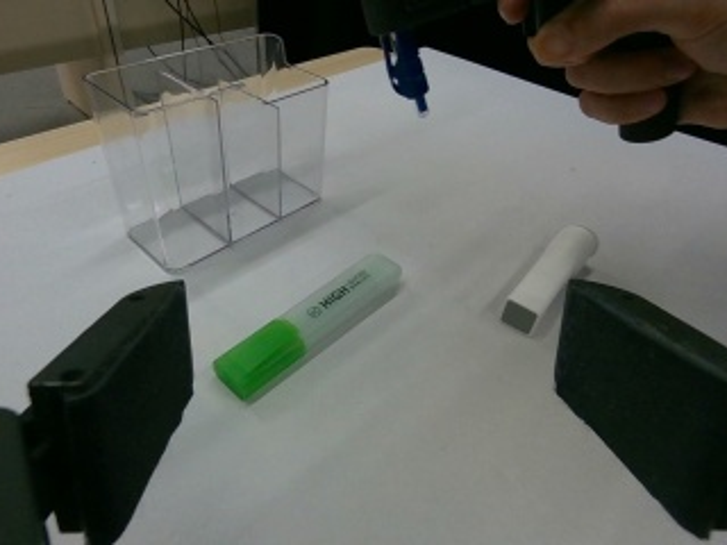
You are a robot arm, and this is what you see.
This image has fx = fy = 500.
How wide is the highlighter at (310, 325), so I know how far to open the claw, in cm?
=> 2.7 cm
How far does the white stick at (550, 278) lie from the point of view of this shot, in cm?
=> 27.6 cm
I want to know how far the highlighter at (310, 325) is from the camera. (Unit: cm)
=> 25.1 cm
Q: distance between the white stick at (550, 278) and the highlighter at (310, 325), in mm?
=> 138 mm
